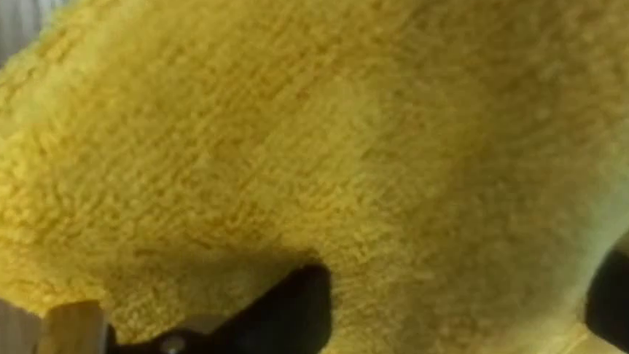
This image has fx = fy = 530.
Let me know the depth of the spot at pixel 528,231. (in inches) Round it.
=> 5 in.
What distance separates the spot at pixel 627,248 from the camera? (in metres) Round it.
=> 0.13 m.
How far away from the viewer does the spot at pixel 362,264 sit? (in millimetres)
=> 135 mm.
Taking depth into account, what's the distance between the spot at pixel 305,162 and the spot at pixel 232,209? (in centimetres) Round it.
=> 2 cm.
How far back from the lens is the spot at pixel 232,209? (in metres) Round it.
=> 0.13 m.
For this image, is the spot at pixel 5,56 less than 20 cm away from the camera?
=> Yep.
